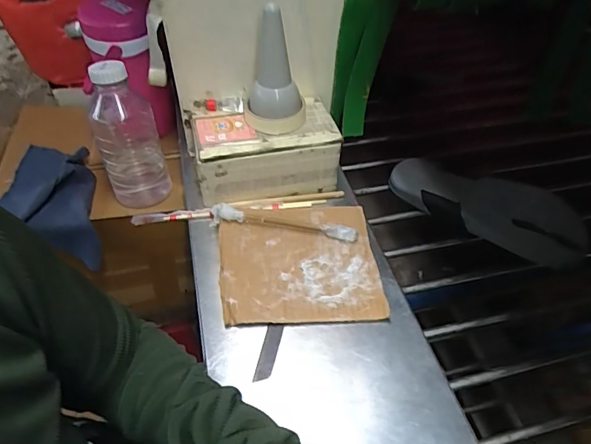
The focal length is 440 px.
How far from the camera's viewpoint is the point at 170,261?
32.27 inches

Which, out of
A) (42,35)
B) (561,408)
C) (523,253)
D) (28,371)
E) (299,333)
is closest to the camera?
(28,371)

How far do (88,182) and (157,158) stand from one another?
5.30 inches

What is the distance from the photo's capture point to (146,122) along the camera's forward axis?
69.0 centimetres

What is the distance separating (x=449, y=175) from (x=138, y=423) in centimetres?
53.6

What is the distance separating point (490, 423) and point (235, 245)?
76.0cm

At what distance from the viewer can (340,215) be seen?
586 millimetres

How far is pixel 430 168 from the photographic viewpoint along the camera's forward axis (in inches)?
26.66

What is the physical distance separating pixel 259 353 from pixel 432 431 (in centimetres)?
18.4

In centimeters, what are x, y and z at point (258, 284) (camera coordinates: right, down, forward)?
(-4.3, 7.2, 50.7)

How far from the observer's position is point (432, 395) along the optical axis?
43.5 centimetres

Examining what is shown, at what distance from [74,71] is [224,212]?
0.508m

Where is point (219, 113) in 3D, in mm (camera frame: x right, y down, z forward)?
(-106, -153, 608)

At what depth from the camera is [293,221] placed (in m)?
0.568

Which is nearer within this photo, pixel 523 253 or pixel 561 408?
pixel 523 253

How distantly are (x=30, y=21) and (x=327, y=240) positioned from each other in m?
0.705

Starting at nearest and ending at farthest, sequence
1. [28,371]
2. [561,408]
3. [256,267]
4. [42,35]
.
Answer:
[28,371], [256,267], [42,35], [561,408]

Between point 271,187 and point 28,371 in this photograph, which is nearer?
point 28,371

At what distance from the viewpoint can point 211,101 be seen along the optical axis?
611 millimetres

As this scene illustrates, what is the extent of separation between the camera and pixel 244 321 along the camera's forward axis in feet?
1.575

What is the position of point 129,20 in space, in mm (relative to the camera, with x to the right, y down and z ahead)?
(-255, -310, 666)

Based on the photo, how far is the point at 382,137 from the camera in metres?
0.821

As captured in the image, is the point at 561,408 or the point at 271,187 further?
the point at 561,408
